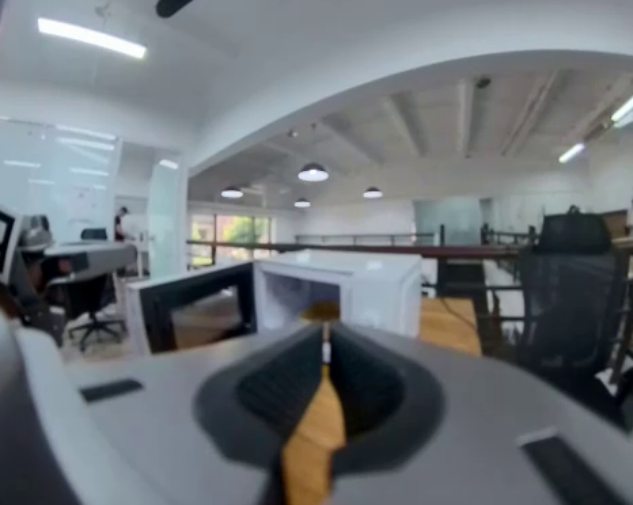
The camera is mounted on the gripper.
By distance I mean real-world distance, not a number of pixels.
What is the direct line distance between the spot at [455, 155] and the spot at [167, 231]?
6.85 m.
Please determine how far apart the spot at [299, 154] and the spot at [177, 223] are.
3.45 m.
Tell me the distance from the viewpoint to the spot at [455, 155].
4.55 m.
